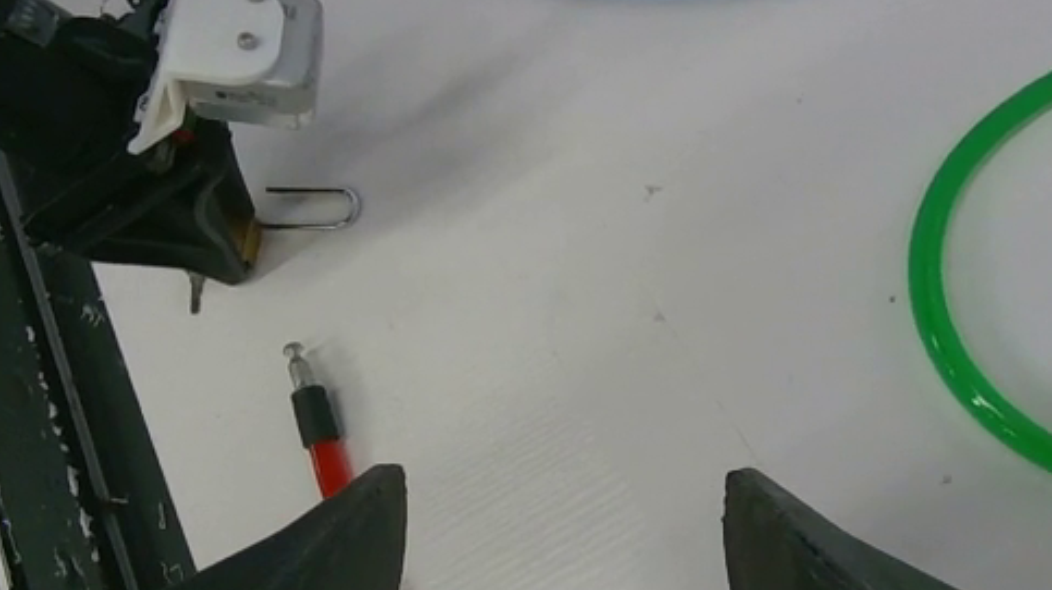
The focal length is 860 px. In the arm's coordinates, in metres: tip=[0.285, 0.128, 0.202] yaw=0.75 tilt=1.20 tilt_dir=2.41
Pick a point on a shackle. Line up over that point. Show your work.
Shackle: pixel (316, 207)
Where the gripper would land: (692, 585)
Offset right in the picture ≈ -0.178 m
Offset up in the picture ≈ 0.188 m
Picture right, in the arm's axes = (cos(yaw), sin(yaw)) = (cos(0.75), sin(0.75)) = (0.732, 0.682)
Picture up, in the arm's axes = (-sin(yaw), cos(yaw)) = (-0.682, 0.732)
Move = offset right × picture right + offset up × picture up = -0.178 × (0.732, 0.682) + 0.188 × (-0.682, 0.732) = (-0.259, 0.016) m
Goal = tip + move = (0.285, 0.128) + (-0.259, 0.016) = (0.026, 0.144) m
Distance to move = √((-0.259)² + 0.016²) = 0.259 m
Lined up already (within 0.02 m)? 0.259 ≥ 0.02, so no
